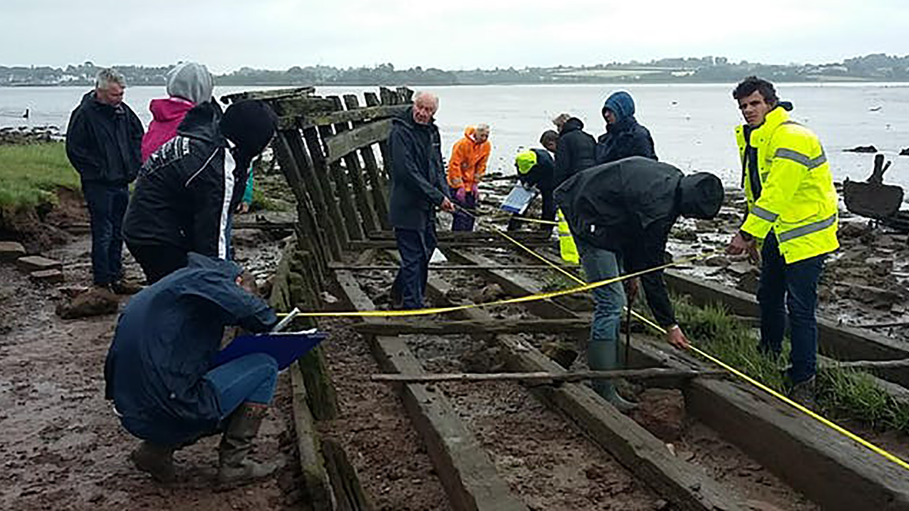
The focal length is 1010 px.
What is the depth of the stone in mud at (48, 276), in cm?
935.9
